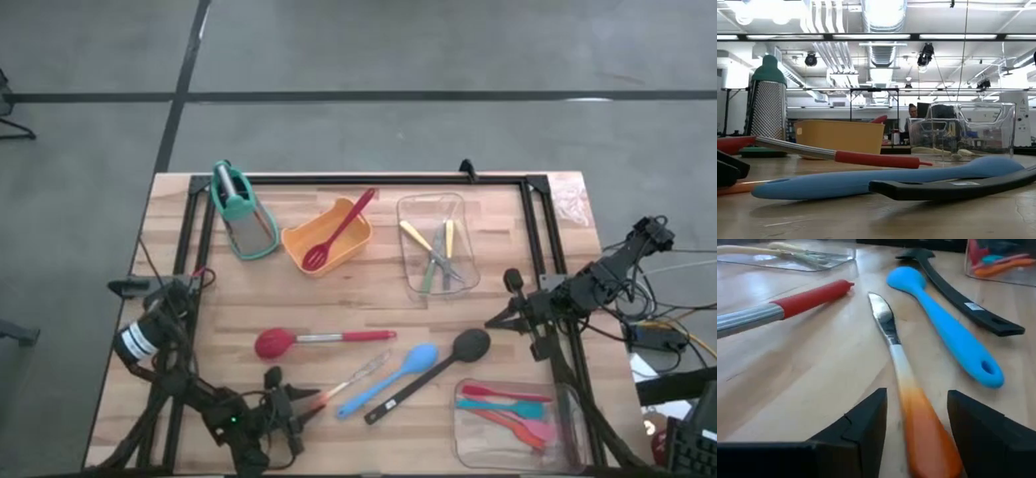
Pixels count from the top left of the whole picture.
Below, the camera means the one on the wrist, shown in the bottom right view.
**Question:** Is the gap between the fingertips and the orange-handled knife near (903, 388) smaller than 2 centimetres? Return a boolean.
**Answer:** true

